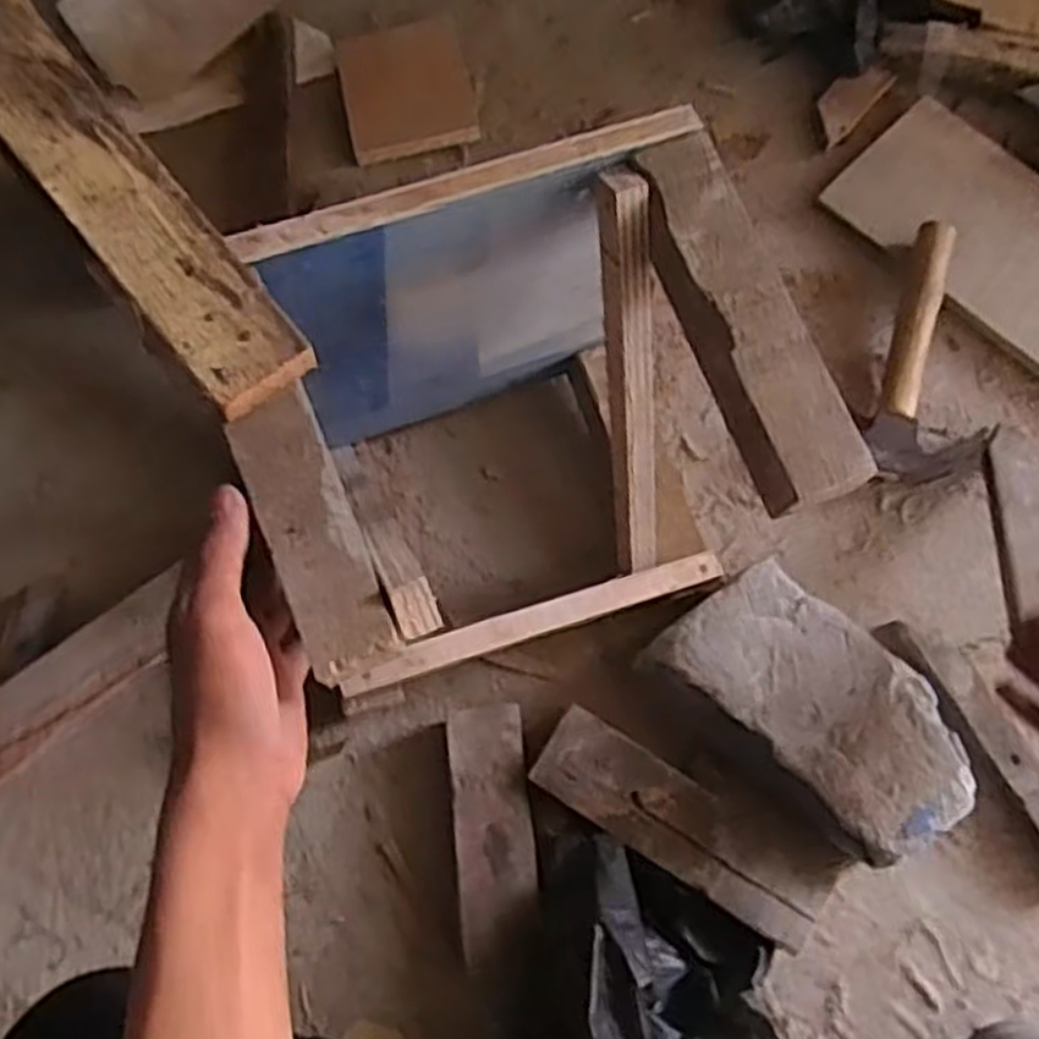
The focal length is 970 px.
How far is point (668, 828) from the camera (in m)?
0.630
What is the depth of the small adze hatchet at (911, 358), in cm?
75.1
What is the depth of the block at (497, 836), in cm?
66.0
